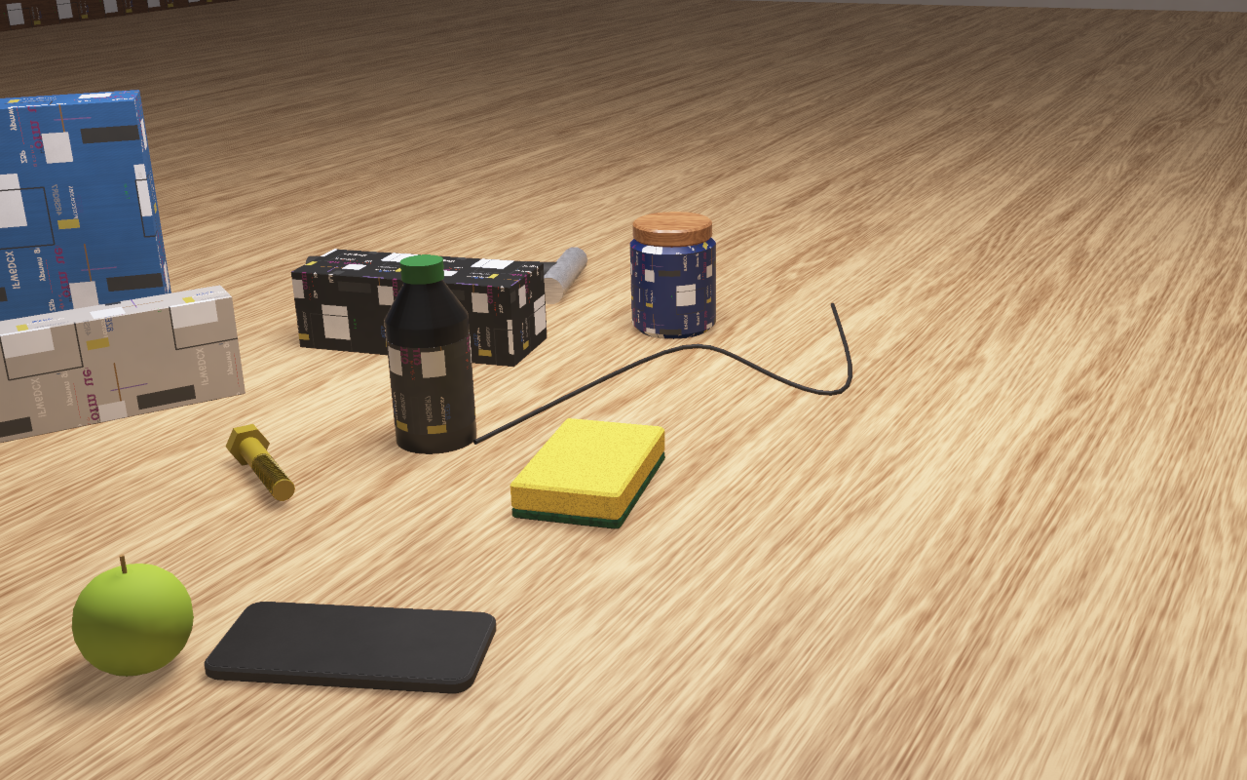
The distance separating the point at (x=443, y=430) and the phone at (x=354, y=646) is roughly 27.0 centimeters.
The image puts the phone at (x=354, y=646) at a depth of 71.2 centimeters.
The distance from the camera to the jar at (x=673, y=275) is 115.5 centimeters.
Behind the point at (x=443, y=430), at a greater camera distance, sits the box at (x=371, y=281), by 18.2 centimeters.
